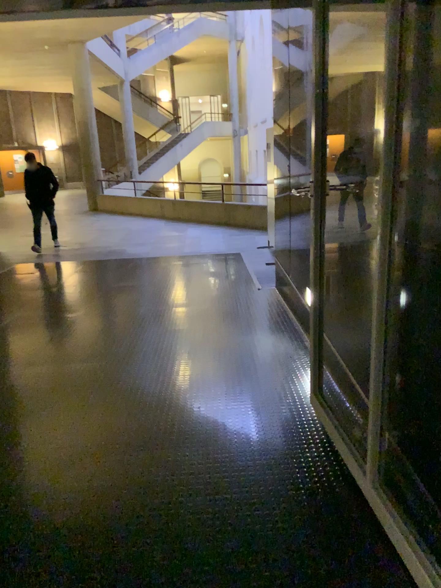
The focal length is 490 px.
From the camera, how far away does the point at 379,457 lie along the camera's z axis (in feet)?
5.41

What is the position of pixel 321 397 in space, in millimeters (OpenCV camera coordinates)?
(481, 517, 2293)

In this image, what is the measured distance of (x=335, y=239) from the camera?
285 cm

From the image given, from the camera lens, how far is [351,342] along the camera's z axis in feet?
9.05

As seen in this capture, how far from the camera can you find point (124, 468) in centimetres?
206

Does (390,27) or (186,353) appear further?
(186,353)

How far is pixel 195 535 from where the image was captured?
5.40ft

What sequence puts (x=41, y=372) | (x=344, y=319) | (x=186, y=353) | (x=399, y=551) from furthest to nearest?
(x=186, y=353) > (x=41, y=372) > (x=344, y=319) > (x=399, y=551)

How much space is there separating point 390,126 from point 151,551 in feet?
4.92

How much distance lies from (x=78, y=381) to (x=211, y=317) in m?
1.41

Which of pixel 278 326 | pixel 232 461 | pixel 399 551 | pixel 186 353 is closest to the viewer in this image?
pixel 399 551

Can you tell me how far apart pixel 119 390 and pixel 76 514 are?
3.63ft

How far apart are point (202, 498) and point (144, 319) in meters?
2.39

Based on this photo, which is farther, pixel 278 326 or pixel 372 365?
pixel 278 326

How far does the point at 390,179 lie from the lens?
1.35m

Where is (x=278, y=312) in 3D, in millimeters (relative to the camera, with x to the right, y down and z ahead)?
(499, 212, 4160)

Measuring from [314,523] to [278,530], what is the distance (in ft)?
0.44

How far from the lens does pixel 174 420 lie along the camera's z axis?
97.0 inches

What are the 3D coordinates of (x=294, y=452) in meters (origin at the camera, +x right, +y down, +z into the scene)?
(0.32, 0.72, 2.12)

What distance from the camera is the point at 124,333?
382 cm

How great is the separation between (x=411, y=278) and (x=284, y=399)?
143cm

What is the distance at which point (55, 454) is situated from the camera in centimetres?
219

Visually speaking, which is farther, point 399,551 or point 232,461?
point 232,461
